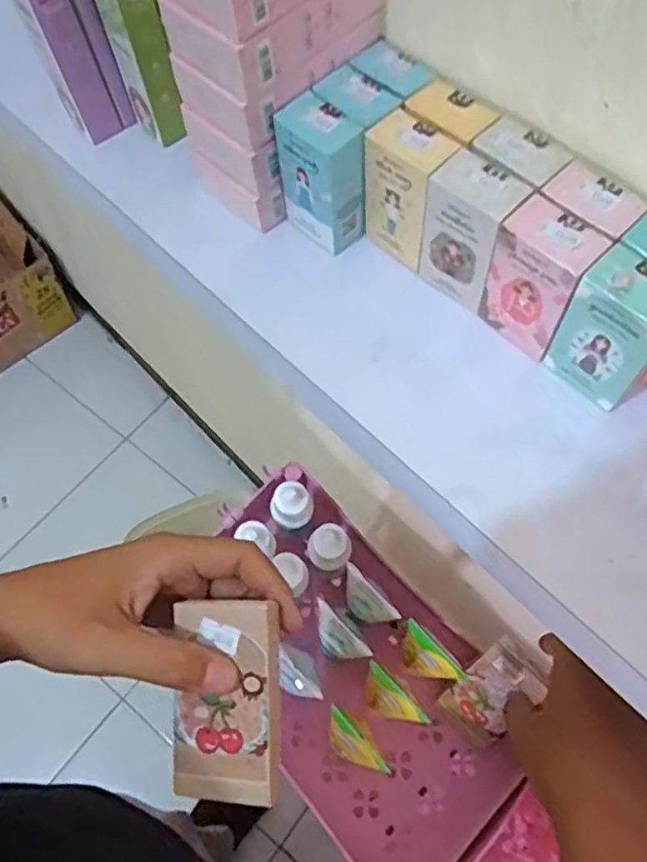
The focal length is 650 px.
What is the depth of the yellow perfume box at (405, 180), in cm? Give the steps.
Edges: (420, 119), (375, 244)
True size: about 7.9 cm
Apparent size = sqrt((420 - 375)^2 + (244 - 119)^2) = 133 px
Distance = focal length * true size / apparent size = 650 * 7.9 / 133 = 38.6 cm
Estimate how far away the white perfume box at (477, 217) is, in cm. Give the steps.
Edges: (494, 162), (436, 289)
True size: about 7.9 cm
Apparent size = sqrt((494 - 436)^2 + (289 - 162)^2) = 140 px
Distance = focal length * true size / apparent size = 650 * 7.9 / 140 = 36.7 cm
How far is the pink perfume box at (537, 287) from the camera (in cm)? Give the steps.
Edges: (573, 214), (499, 333)
True size: about 7.6 cm
Apparent size = sqrt((573 - 499)^2 + (333 - 214)^2) = 140 px
Distance = focal length * true size / apparent size = 650 * 7.6 / 140 = 35.3 cm
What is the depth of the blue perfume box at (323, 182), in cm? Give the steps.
Edges: (311, 90), (332, 255)
True size: about 10.2 cm
Apparent size = sqrt((332 - 311)^2 + (255 - 90)^2) = 166 px
Distance = focal length * true size / apparent size = 650 * 10.2 / 166 = 39.9 cm
